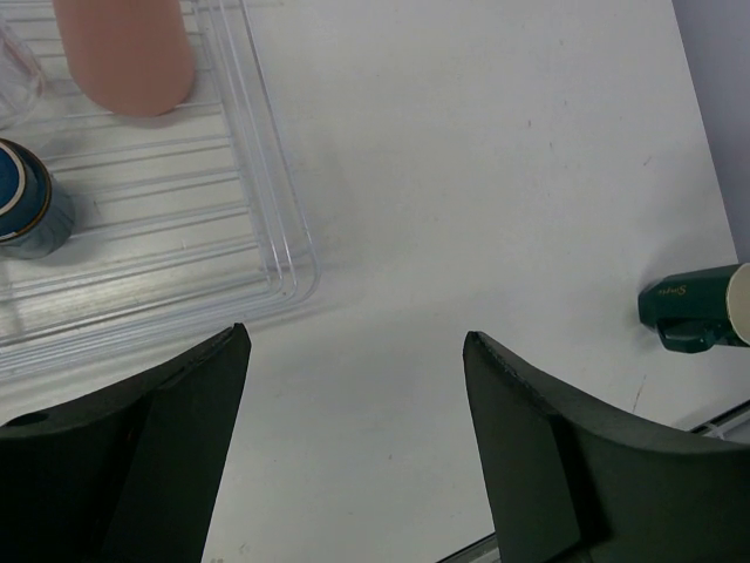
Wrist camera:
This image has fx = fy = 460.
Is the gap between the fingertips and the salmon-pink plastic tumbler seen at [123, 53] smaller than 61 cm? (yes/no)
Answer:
Yes.
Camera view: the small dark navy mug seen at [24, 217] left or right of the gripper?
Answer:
Left.
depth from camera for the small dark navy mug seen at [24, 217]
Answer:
26.2 cm.
